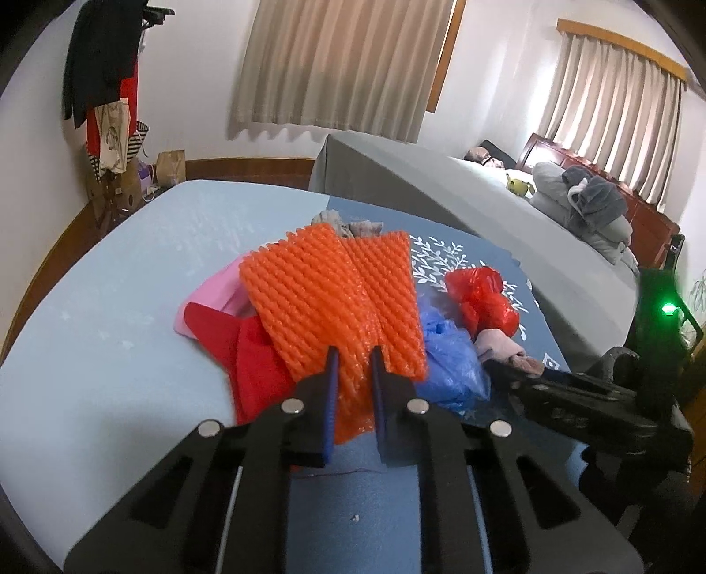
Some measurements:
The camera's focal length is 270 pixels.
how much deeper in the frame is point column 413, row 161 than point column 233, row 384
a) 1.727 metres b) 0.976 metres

b) 0.976 metres

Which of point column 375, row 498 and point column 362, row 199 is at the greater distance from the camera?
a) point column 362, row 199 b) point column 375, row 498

a) point column 362, row 199

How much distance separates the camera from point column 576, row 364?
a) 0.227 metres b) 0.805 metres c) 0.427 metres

c) 0.427 metres

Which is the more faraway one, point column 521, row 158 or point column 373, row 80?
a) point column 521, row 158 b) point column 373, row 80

a) point column 521, row 158

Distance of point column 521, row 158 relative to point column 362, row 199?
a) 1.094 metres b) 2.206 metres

b) 2.206 metres

